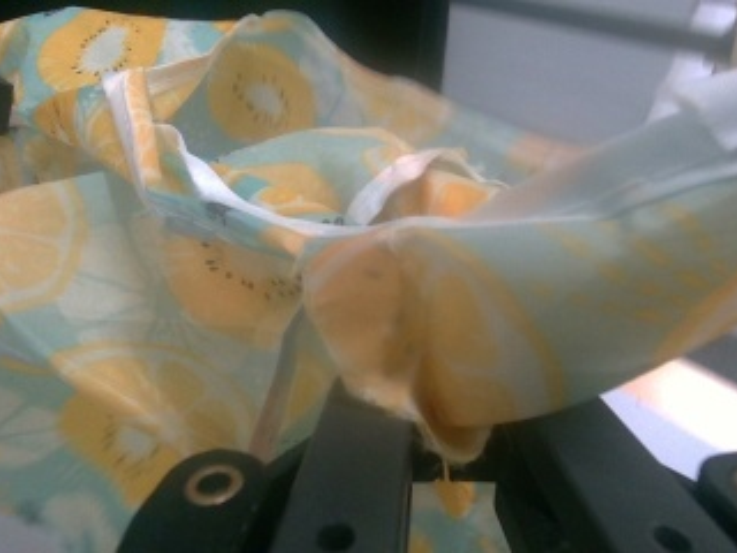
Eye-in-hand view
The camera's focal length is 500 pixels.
depth from camera for point 544,365
In cm, please.
6.7

Between point 542,406 and point 549,441, what's the distance, in cm?
0.7

Tell me how far into the scene point 549,441 sits, measured from the camera. In cm, please.
6.4

Camera distance of point 339,429, in cm?
6.7

Measure how far point 339,429 and point 348,457 are from each other. In cm, please.
0.6

How far does the camera sit from point 348,457, in cm?
6.2

How far away from the viewer does point 558,402 sit, in cm?
7.0

Give the depth of point 542,406 relative to the camera. In cm, please.
7.0

